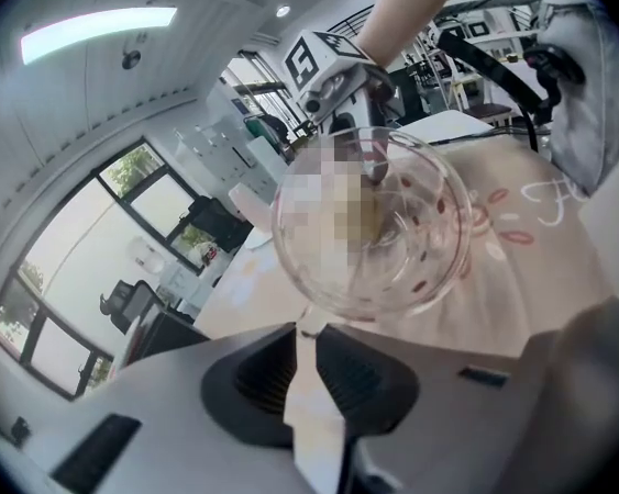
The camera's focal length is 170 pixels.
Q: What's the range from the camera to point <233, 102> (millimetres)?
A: Somewhere near 2454mm.
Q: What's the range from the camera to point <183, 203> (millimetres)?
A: Somewhere near 2039mm.
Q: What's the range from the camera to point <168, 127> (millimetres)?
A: Somewhere near 1615mm.
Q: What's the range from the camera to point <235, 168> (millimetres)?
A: Somewhere near 2063mm.
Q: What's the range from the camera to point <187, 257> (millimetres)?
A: Somewhere near 2020mm.
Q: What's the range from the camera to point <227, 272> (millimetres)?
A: Somewhere near 372mm.
